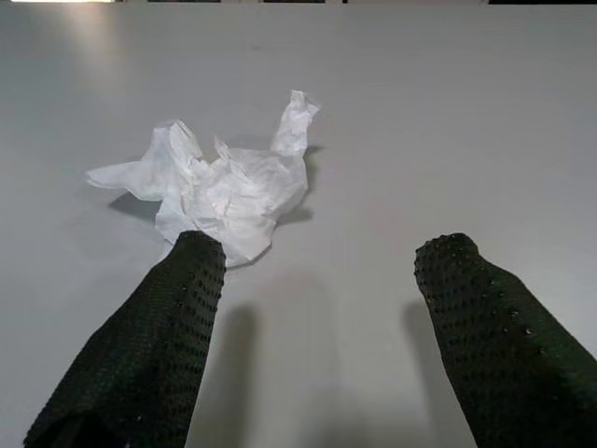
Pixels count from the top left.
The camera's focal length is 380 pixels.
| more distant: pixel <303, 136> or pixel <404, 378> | pixel <303, 136> |
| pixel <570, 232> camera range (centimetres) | 15 |
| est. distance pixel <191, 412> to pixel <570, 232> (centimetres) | 16 |
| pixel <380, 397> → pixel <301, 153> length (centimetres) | 9 |
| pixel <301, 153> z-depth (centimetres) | 15 |
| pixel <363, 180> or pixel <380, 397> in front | pixel <380, 397> |
